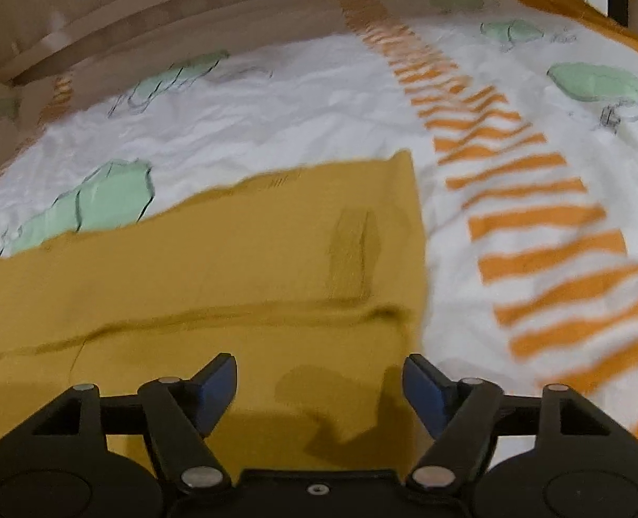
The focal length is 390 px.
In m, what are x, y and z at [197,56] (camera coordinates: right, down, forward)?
(-0.283, -0.477, 0.805)

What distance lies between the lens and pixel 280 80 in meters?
0.511

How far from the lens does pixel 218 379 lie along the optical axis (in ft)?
0.380

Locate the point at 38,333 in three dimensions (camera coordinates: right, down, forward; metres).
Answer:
(-0.208, 0.053, 0.234)

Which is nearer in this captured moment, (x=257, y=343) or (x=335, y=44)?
(x=257, y=343)

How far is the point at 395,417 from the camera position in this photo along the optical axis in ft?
0.481

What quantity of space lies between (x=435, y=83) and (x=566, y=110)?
0.150 m

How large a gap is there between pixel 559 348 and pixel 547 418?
105 millimetres

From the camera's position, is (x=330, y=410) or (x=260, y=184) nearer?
(x=330, y=410)

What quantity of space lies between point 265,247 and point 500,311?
0.140 m

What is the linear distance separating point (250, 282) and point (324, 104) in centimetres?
26.7

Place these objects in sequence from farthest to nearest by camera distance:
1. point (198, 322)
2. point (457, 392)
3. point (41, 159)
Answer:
point (41, 159) > point (198, 322) > point (457, 392)

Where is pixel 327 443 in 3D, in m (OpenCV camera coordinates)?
(0.003, 0.073, 0.144)

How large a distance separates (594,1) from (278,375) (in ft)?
3.524

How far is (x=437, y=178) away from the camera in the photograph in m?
0.275

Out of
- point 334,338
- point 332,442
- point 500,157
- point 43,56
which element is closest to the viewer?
point 332,442

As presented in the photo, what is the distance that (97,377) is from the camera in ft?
0.634

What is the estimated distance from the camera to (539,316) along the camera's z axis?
0.564ft

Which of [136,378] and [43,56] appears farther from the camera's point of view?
[43,56]

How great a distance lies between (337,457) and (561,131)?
30.2 centimetres

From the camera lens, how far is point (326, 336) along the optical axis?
183 mm

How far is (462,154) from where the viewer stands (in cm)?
28.6

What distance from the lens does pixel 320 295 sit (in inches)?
7.89
